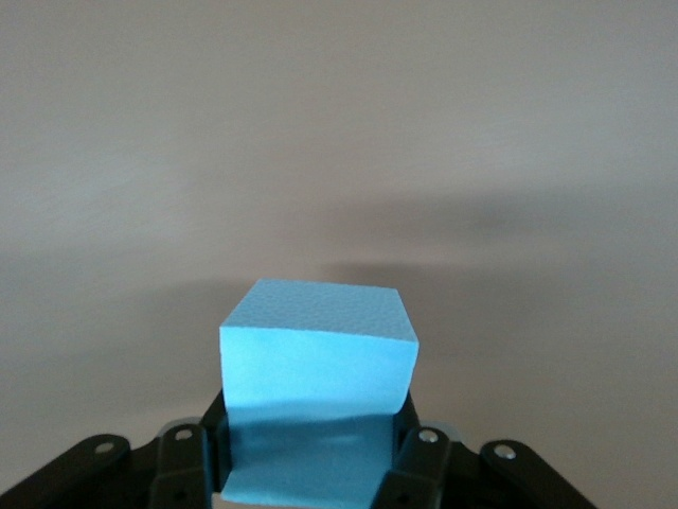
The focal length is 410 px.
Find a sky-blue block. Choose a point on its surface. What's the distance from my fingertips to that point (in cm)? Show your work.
Where the fingertips would meet: at (316, 414), depth ≈ 16.4 cm
Sky-blue block: at (319, 355), depth ≈ 12.3 cm
Ahead = object depth - fingertip depth = 12.3 - 16.4 = -4.1 cm
Right of the fingertips ≈ 0.3 cm
Down from the fingertips ≈ -3.3 cm
Total distance = sqrt(ahead^2 + right^2 + down^2) = sqrt((-4.1)^2 + 0.3^2 + (-3.3)^2) = 5.3 cm
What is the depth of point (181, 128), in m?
0.239
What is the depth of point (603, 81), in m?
0.258
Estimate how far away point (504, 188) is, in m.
0.261
